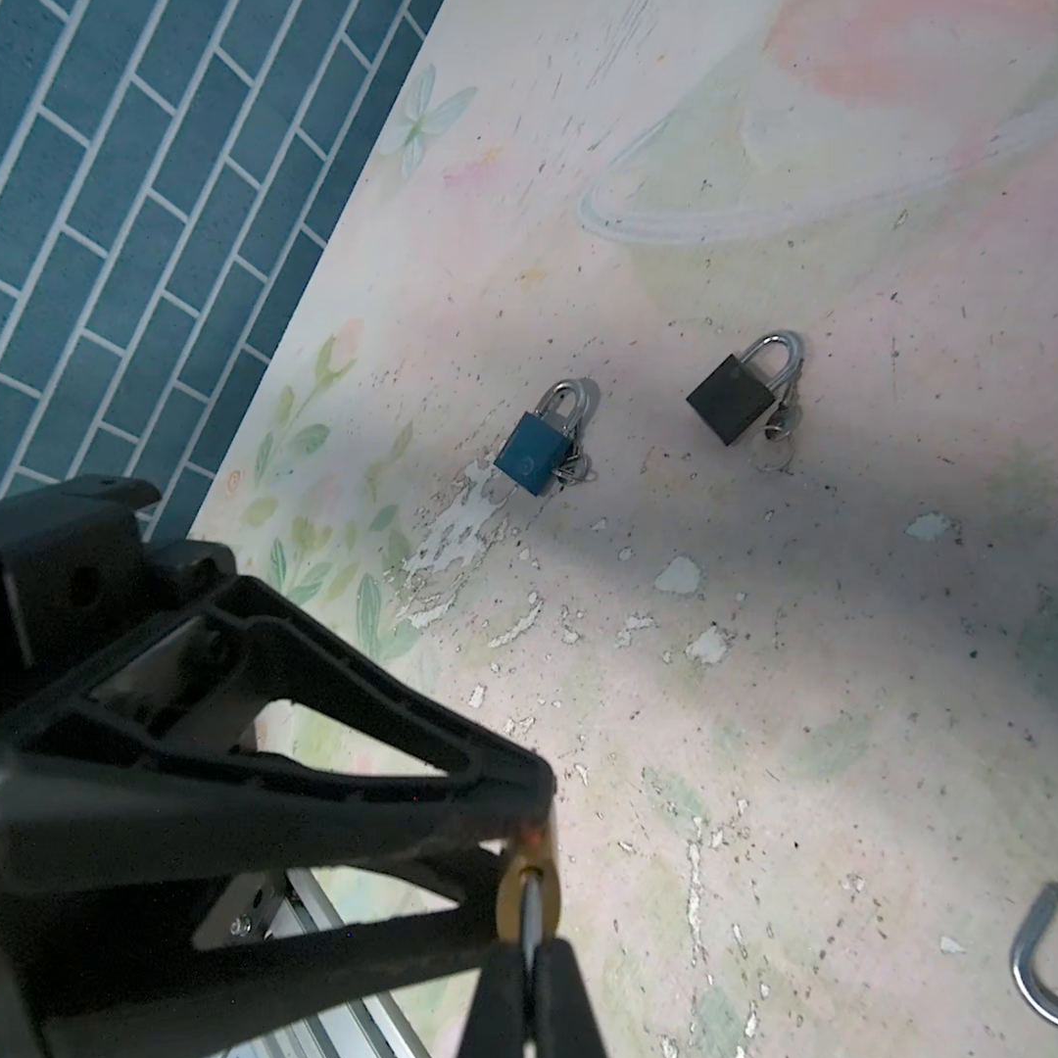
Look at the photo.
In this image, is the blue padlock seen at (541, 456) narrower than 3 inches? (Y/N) Y
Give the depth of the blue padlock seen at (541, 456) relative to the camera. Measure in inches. approximately 14.3 inches
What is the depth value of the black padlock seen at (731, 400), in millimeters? approximately 305 millimeters
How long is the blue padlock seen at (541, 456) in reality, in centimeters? approximately 6.0 centimeters
